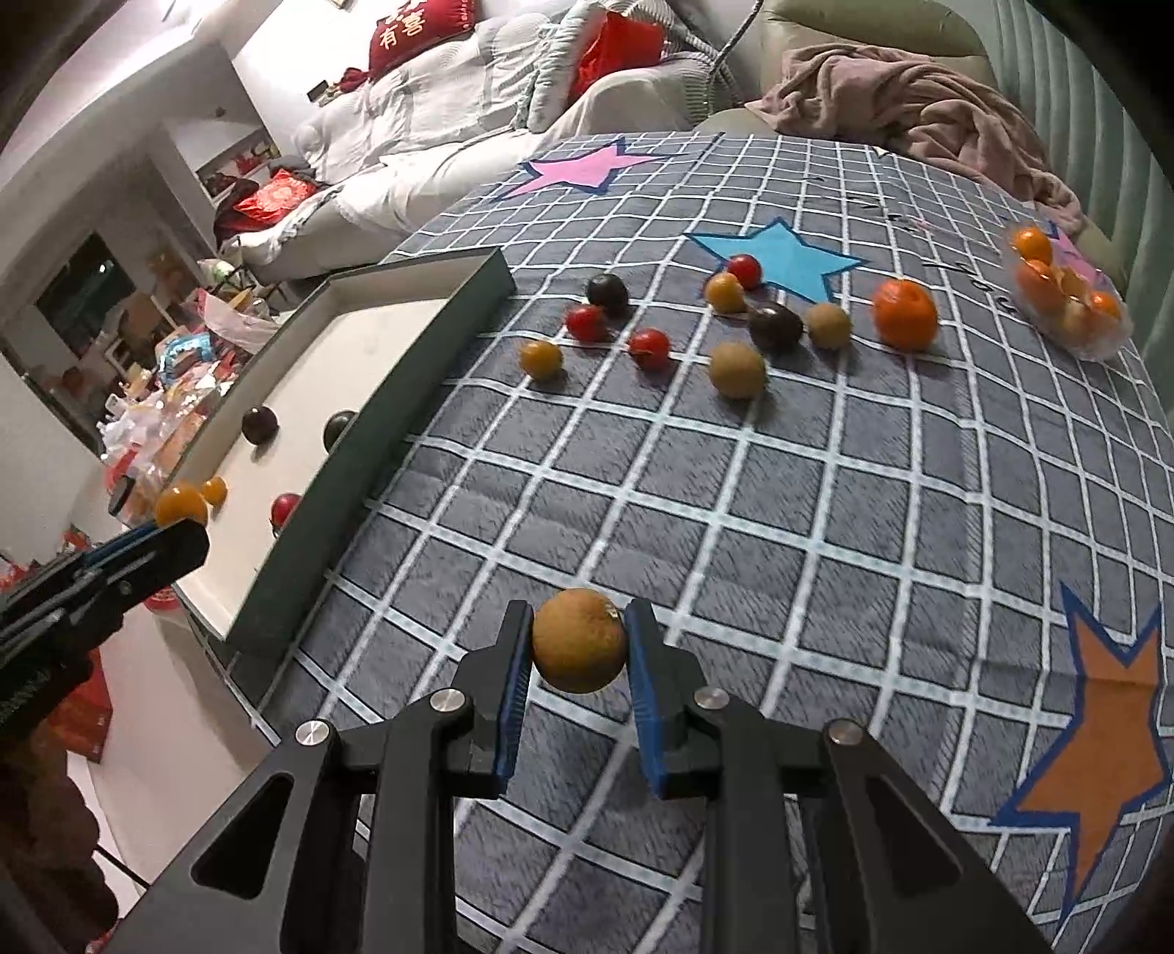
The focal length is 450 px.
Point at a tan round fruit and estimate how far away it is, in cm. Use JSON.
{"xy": [580, 641], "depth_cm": 10.5}
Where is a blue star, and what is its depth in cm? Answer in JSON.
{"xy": [797, 266], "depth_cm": 23.9}
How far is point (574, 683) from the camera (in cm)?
10.6
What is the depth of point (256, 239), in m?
1.68
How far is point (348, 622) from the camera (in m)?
0.18
